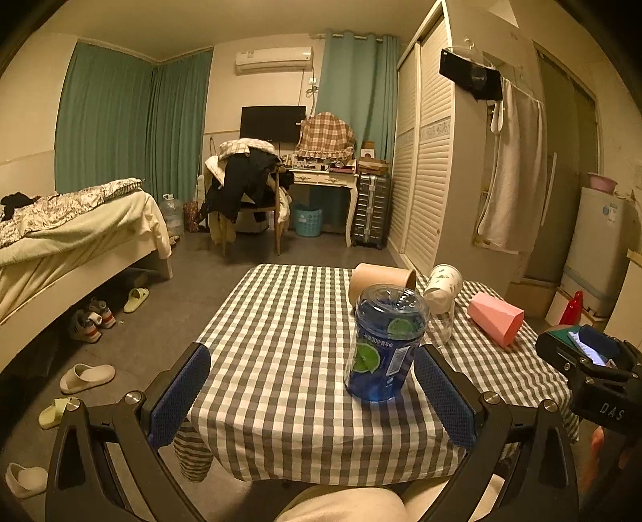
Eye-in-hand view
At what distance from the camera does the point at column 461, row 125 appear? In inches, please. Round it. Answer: Roughly 36 inches.
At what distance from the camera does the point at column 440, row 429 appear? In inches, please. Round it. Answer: Roughly 7 inches.
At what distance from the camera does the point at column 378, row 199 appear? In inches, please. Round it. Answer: Roughly 87 inches.
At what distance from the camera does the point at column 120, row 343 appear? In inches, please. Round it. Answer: Roughly 35 inches.
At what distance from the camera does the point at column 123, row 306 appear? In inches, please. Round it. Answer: Roughly 45 inches.
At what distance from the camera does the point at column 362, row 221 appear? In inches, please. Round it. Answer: Roughly 91 inches.
